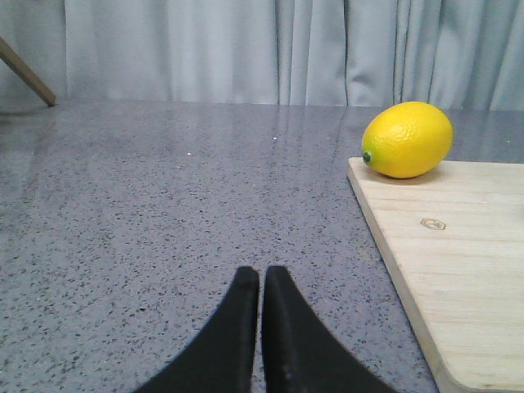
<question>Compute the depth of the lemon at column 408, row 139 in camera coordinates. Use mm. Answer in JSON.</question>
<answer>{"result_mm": 344}</answer>
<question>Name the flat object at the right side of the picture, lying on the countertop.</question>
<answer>A pale wooden board</answer>
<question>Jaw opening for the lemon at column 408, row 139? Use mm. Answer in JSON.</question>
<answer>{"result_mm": 77}</answer>
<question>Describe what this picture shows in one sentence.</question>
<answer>A yellow, lemon-like object rests on the far corner of a pale wooden board on a speckled grey countertop, with a dark gripper tip at the bottom edge.</answer>
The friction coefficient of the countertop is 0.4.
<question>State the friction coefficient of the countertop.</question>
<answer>0.4</answer>
